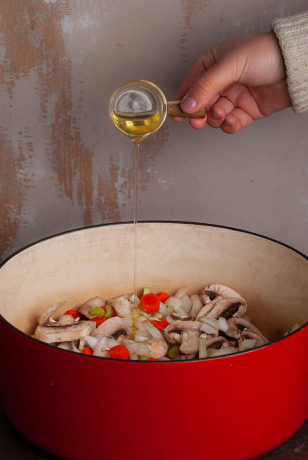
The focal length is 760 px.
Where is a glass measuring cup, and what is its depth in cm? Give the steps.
Location: (142, 109)
Endpoints: (109, 107), (204, 112)
Apparent size = √((204 - 109)² + (112 - 107)²) = 95 px
Physical size ≈ 9.2 cm
Depth = focal length · physical size / apparent size = 760 · 9.2 / 95 = 73.6 cm
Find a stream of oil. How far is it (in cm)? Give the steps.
Location: (135, 220)
Endpoints: (135, 306), (136, 143)
Apparent size = √((136 - 135)² + (306 - 143)²) = 163 px
Physical size ≈ 16.1 cm
Depth = focal length · physical size / apparent size = 760 · 16.1 / 163 = 75.1 cm
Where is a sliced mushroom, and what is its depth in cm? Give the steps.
Location: (62, 332)
Endpoints: (34, 334), (90, 329)
Apparent size = √((90 - 34)² + (334 - 329)²) = 56 px
Physical size ≈ 5.4 cm
Depth = focal length · physical size / apparent size = 760 · 5.4 / 56 = 73.3 cm
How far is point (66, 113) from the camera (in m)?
0.866
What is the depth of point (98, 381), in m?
0.588
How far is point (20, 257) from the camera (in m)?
0.756
